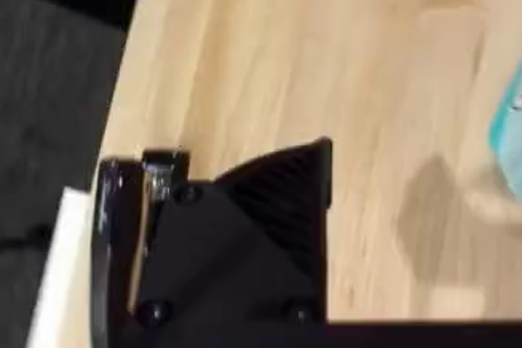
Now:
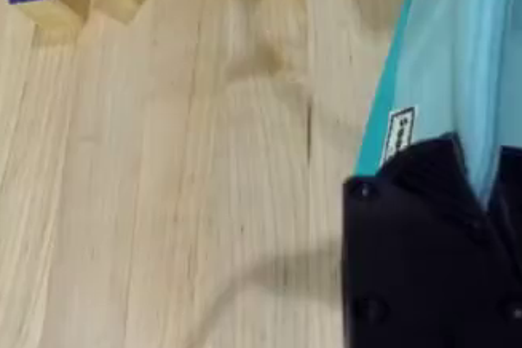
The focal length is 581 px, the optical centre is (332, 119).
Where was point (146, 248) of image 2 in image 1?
[344, 123]
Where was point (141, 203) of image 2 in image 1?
[345, 91]
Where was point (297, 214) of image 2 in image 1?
[457, 121]
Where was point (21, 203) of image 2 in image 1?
[264, 75]
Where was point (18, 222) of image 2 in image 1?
[261, 88]
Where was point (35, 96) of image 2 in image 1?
out of view
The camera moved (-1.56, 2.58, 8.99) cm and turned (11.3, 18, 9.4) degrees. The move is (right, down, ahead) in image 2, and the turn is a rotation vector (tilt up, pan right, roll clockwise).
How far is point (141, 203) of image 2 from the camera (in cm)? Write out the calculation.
In image 1: (345, 91)
Lens distortion: small
Without the rotation = (345, 91) rotated by (-11.3, -18, -9.4) degrees = (162, 222)
Disparity in x = 162 - 141 = 21 px
Pixels from centre = 162 - 332 = -170 px
Depth = (focal length * move right - pixels from centre * move ahead) / disparity = (581 * (-1.56) - (-170) * 8.99) / 21 = (-906.36 - (-1528.3)) / 21 = 621.94 / 21 = 29.6 cm
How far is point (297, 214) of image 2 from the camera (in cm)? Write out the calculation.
In image 1: (457, 121)
Lens distortion: small
Without the rotation = (457, 121) rotated by (-11.3, -18, -9.4) degrees = (281, 231)
Disparity in y = 231 - 214 = 17 px
Pixels from centre = 231 - 119 = 112 px
Depth = (focal length * move down - pixels from centre * move ahead) / disparity = (581 * 2.58 - 112 * 8.99) / 17 = (1498.98 - 1006.88) / 17 = 492.1 / 17 = 28.9 cm
